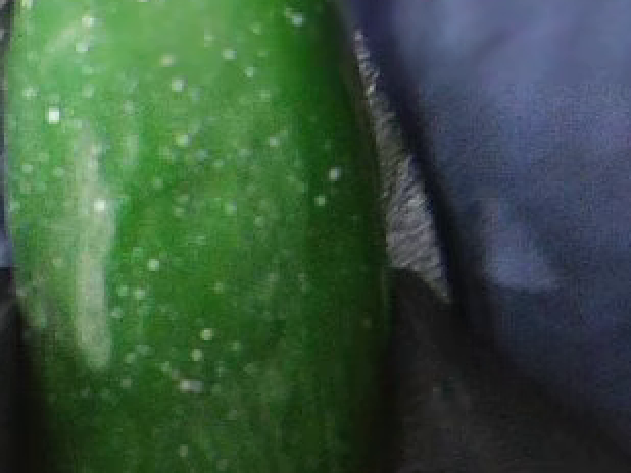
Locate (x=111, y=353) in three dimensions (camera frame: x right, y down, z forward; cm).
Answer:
(-1.8, 1.0, 8.8)

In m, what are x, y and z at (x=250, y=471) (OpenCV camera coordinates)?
(-0.006, 0.020, 0.090)

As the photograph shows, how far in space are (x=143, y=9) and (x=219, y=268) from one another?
2.4 centimetres

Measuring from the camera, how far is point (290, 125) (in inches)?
3.57

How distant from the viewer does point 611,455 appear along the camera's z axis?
0.085m

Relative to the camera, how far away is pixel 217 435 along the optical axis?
89mm

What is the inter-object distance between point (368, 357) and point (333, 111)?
0.078ft

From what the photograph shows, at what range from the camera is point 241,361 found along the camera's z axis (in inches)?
3.48

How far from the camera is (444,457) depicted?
8.8cm

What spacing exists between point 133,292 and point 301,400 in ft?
0.058

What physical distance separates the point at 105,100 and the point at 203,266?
0.67 inches

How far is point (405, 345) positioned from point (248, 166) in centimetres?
2.5

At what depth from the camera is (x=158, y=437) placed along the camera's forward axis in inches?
3.49

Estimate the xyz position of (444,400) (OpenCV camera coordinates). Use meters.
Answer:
(0.011, 0.014, 0.091)

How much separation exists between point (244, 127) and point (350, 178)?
1.2 cm

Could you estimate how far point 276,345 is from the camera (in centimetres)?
8.9

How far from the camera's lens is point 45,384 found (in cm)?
9.5

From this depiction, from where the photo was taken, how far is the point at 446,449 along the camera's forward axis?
0.087 meters
